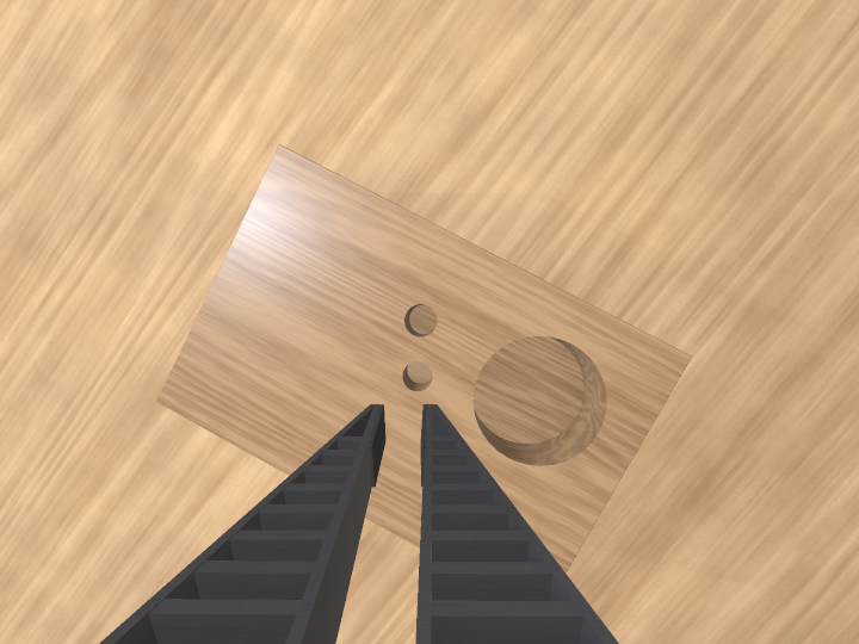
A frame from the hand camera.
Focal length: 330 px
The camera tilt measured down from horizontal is 86°.
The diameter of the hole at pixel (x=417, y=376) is 0.5 inches.
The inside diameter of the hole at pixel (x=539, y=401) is 2.0 inches.
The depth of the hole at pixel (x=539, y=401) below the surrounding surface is 0.8 inches.
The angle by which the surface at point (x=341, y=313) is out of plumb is 90°.
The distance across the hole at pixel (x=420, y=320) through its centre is 0.5 inches.
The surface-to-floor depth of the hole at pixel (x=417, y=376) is 0.6 inches.
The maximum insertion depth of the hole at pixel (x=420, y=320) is 0.6 inches.
